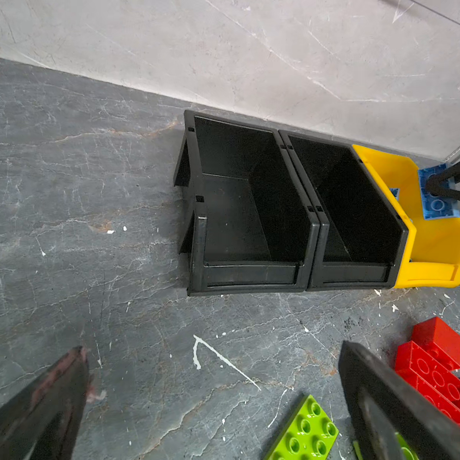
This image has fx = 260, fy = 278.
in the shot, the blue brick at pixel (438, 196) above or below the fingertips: Above
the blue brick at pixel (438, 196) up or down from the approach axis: Down
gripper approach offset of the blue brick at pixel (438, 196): 0.235 m
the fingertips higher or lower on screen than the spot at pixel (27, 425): Higher
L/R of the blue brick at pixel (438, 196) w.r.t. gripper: Right
